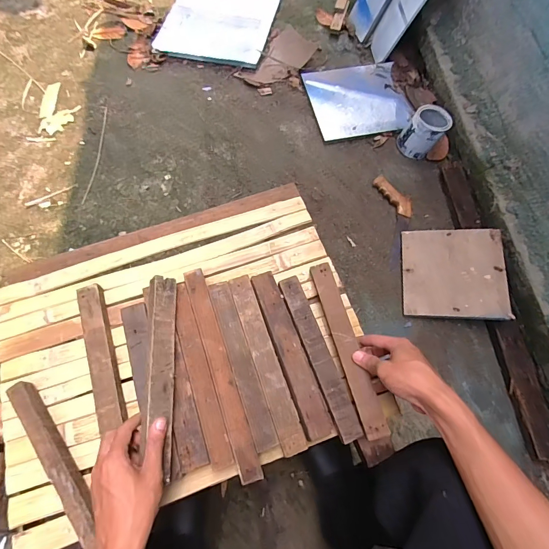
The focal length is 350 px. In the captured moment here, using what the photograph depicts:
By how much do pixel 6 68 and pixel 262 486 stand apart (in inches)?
62.79

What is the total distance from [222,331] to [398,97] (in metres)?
1.08

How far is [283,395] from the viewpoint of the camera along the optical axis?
1.565ft

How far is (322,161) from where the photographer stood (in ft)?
3.71

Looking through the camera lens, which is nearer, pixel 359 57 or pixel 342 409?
pixel 342 409

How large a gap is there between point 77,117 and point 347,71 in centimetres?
93.1

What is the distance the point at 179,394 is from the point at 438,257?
0.79 meters

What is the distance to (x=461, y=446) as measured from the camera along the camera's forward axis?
35.0 cm

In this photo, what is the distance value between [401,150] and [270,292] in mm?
848

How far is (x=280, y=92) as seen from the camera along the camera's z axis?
1.23 meters

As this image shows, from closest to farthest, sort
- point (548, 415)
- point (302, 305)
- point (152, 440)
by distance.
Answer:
point (152, 440)
point (302, 305)
point (548, 415)

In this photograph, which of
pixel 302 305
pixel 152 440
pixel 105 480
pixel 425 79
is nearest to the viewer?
pixel 105 480

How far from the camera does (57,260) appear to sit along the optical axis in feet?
1.93

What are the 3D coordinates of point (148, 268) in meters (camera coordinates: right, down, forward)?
(-0.201, -0.009, 0.564)

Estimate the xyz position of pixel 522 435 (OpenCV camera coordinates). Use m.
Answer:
(0.588, 0.381, 0.839)

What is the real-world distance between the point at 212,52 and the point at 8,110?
72.0 cm

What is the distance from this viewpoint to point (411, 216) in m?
1.03

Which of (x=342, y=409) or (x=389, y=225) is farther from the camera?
(x=389, y=225)

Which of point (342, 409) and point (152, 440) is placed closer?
point (152, 440)

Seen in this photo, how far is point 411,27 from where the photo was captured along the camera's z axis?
1.22 meters

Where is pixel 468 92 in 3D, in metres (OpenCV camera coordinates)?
(0.598, -0.558, 1.087)

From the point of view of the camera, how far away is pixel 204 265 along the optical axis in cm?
56.1

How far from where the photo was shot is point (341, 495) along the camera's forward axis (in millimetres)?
665
